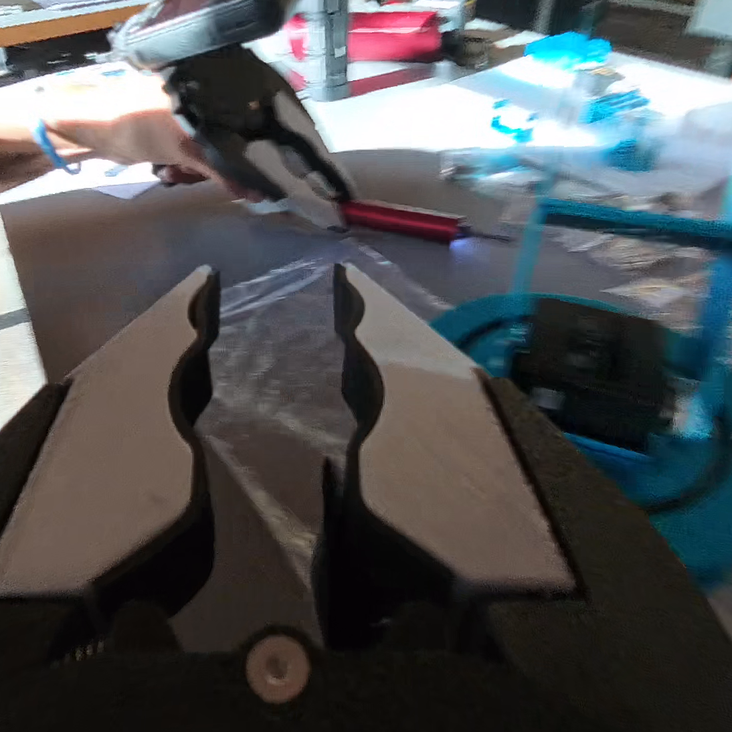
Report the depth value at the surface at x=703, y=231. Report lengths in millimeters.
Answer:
about 174 millimeters
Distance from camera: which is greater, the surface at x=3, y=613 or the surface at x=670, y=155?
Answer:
the surface at x=670, y=155
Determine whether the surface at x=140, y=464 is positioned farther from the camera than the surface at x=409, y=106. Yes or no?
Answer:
no
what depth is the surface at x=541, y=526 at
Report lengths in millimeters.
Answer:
about 75 millimeters
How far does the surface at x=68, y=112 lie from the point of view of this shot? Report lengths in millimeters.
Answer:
about 334 millimeters
